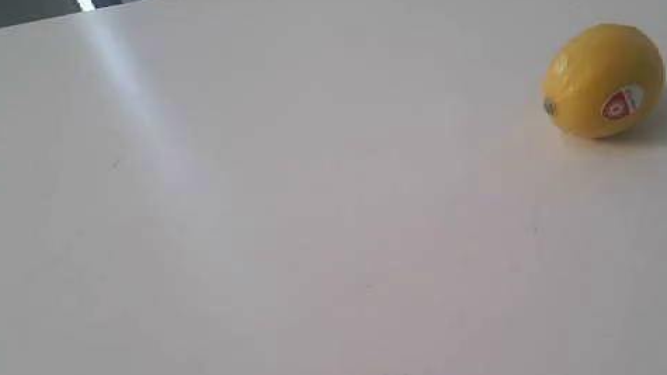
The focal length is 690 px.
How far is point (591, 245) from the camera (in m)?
0.321
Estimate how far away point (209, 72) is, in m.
0.554
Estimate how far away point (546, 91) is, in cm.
36.4
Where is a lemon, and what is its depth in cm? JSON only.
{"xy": [603, 80], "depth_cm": 34.4}
